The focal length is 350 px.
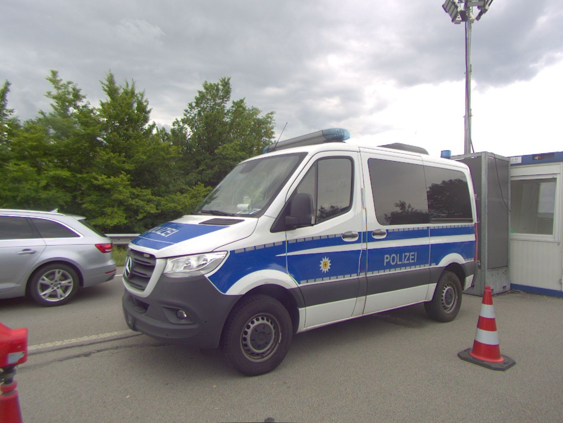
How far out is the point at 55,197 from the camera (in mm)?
12454

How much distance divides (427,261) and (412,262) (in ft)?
1.02

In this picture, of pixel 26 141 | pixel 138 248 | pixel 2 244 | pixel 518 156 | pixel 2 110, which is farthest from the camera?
pixel 2 110

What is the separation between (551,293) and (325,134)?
616 cm

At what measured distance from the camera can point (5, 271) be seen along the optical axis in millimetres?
4686

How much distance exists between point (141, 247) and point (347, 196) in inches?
90.1

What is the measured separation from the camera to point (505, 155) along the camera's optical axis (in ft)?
25.4

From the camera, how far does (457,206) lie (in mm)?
5329

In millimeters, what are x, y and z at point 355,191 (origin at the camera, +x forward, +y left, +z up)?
(4027, -848, 223)

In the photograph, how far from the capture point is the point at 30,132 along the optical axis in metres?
12.6

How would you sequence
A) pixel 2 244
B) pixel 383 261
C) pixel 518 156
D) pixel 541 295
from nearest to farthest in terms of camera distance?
pixel 383 261 → pixel 2 244 → pixel 541 295 → pixel 518 156

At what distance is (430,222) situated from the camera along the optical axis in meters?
4.90

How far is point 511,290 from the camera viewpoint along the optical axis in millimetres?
7344

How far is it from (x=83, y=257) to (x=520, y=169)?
28.5 ft

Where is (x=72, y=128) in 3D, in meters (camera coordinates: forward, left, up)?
(12.92, 8.06, 3.06)

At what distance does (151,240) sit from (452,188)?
4.35 m

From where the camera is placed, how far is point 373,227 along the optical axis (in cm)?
415

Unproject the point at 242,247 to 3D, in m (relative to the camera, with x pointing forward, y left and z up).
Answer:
(3.12, 0.35, -0.31)

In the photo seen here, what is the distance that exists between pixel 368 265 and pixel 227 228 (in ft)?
6.24

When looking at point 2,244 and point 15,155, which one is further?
point 15,155

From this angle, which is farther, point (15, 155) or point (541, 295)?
point (15, 155)

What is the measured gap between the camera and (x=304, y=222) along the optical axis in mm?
4928

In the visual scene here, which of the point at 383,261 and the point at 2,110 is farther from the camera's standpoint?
the point at 2,110
